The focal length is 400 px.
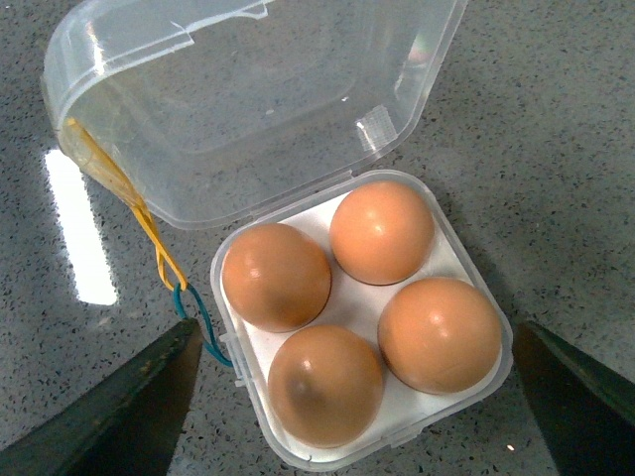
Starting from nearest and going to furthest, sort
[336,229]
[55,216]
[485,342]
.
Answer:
[485,342] < [336,229] < [55,216]

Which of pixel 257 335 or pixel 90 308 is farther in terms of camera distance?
pixel 90 308

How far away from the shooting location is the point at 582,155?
0.21 m

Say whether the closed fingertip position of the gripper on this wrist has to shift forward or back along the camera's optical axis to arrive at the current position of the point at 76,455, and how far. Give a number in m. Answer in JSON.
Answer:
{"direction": "back", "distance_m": 0.041}

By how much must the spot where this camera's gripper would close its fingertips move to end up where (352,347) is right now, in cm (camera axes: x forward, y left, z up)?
(3.3, -0.4, -1.3)

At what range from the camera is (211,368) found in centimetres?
18.5

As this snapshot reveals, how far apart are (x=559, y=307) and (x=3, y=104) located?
1.120 ft

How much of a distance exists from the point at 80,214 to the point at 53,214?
0.055 ft

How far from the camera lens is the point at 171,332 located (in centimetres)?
9.1

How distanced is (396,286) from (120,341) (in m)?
0.14

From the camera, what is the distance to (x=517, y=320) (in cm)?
18.2

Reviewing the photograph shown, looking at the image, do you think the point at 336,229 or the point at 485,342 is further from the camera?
the point at 336,229

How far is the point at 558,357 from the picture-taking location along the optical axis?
0.08 metres

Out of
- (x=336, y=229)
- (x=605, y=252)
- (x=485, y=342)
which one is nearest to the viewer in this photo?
(x=485, y=342)

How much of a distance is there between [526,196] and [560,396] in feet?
0.47

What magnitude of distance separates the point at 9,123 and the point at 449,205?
0.27 metres

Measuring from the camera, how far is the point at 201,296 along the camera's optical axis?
0.20m

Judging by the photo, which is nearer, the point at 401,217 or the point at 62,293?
the point at 401,217

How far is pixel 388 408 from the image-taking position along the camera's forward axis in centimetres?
14.4

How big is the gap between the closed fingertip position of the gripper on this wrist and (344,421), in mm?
45

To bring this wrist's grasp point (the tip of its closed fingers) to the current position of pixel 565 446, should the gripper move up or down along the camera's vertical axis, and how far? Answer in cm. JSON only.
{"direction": "down", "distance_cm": 2.0}

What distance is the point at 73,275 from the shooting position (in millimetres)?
207

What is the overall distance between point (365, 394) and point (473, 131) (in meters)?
0.16

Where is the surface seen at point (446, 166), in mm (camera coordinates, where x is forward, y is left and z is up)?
(212, -69, 41)

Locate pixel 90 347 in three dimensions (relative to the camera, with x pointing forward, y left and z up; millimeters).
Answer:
(193, 112, -52)

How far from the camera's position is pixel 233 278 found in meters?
0.14

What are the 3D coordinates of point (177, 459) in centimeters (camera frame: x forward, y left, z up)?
(17.2, 6.2, -9.5)
